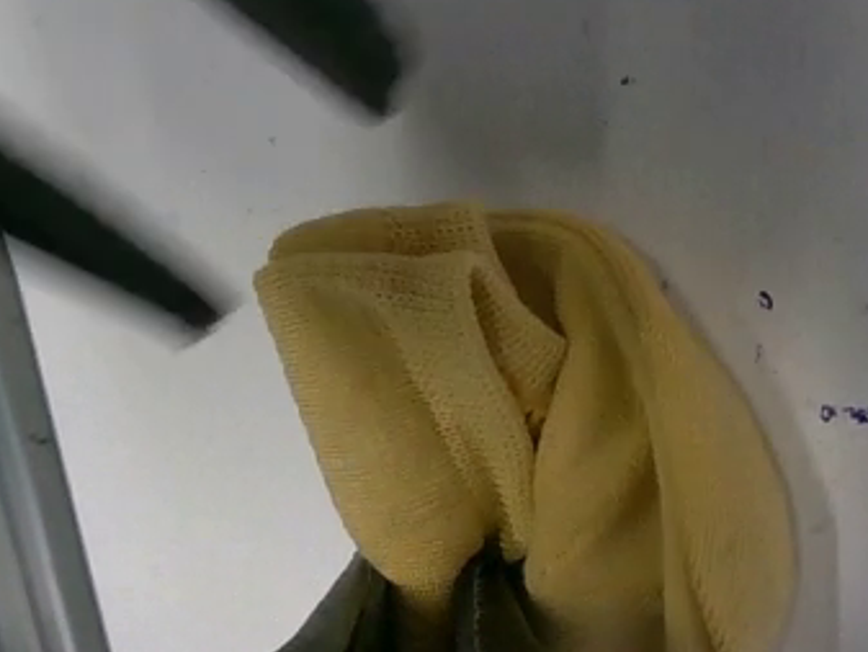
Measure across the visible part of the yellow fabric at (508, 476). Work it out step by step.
Physical size ≈ 5.1 cm
Edge pixels: (347, 521), (749, 411)
Apparent size = sqrt((749 - 347)^2 + (521 - 411)^2) = 417 px
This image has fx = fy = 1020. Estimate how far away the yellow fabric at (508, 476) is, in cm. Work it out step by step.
Distance from the camera = focal length * physical size / apparent size = 1020 * 5.1 / 417 = 12.5 cm
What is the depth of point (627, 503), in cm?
12.1
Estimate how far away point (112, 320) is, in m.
0.204
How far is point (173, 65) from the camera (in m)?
0.169
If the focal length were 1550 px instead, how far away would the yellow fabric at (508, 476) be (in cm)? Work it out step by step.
Distance from the camera = focal length * physical size / apparent size = 1550 * 5.1 / 417 = 19.0 cm
